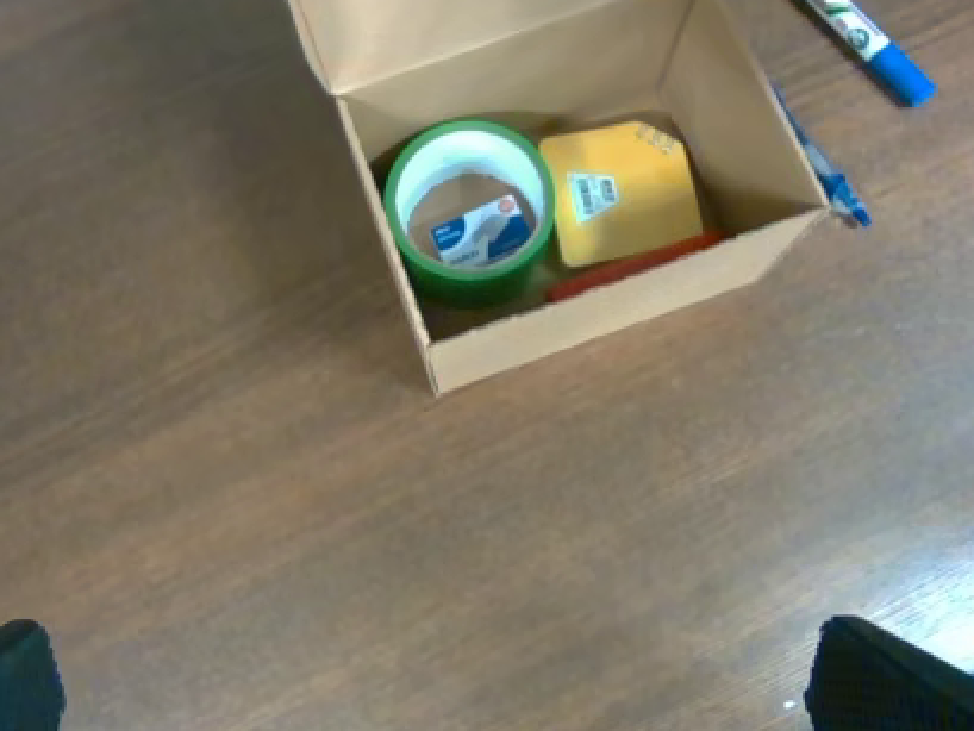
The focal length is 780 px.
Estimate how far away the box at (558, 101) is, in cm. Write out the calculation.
Physical size ≈ 20.5 cm
Opposite edges: (362, 176), (736, 34)
Apparent size = √((736 − 362)² + (176 − 34)²) = 400 px
Depth = focal length × physical size / apparent size = 780 × 20.5 / 400 = 40.0 cm
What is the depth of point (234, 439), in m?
0.434
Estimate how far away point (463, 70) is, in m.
0.377
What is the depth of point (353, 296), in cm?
44.7
